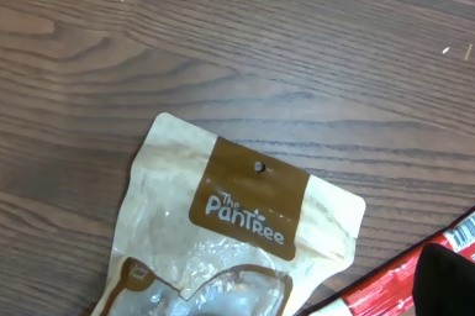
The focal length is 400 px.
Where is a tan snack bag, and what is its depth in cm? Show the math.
Pixel: (221, 235)
Endpoints: (115, 228), (307, 297)
Size in pixels = sqrt((307 - 115)^2 + (297 - 228)^2) = 204 px
Actual size: about 13.5 cm
Distance = focal length * actual size / size in pixels = 400 * 13.5 / 204 = 26.5 cm
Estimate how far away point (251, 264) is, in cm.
24.6
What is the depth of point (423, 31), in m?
0.29
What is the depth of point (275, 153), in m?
0.28
